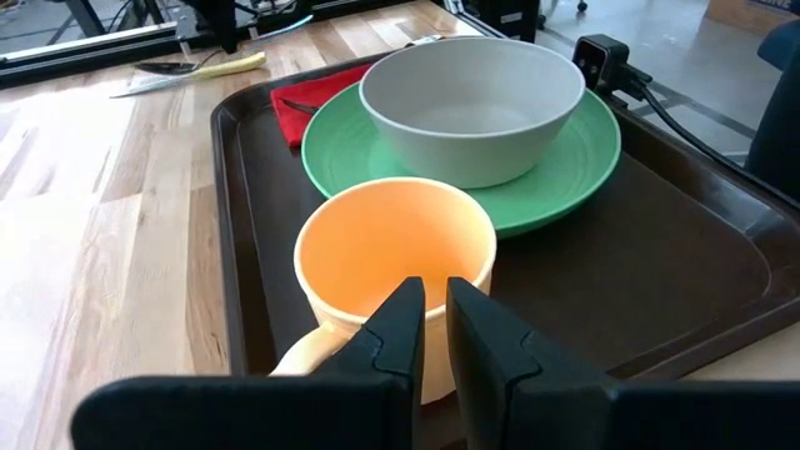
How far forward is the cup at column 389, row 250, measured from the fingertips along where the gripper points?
~11.1 centimeters

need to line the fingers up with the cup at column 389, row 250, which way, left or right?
Left

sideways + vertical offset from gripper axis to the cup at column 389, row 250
Left: 1.8 centimeters; down: 3.3 centimeters

